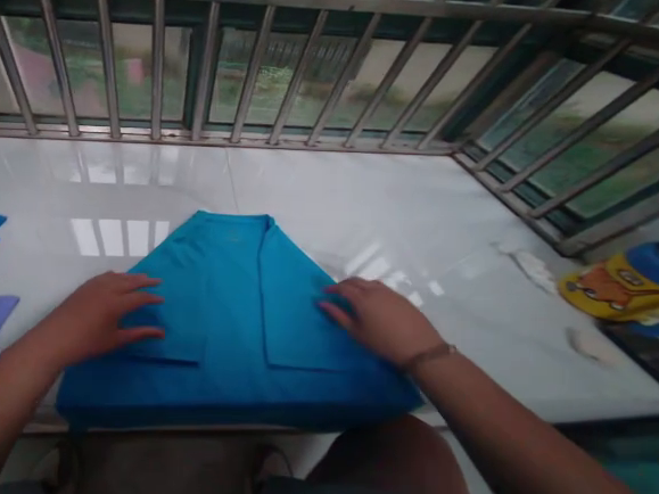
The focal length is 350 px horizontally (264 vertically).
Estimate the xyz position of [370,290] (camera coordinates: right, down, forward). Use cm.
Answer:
(4.2, 6.9, 54.2)

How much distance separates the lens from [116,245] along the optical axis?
4.059 feet

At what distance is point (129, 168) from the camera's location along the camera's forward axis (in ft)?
2.718

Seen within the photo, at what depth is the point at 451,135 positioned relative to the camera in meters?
1.099

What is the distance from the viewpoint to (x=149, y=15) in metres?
0.512

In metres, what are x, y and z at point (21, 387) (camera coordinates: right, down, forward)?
(-0.278, 0.181, 0.297)

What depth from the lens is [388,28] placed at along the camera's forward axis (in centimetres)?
68.6

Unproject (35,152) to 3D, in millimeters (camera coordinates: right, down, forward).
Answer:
(-710, -289, 664)

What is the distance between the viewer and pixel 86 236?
114.3 centimetres

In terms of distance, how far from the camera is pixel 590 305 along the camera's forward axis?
809mm

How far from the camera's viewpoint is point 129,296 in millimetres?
426

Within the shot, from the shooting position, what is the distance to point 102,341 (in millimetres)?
385
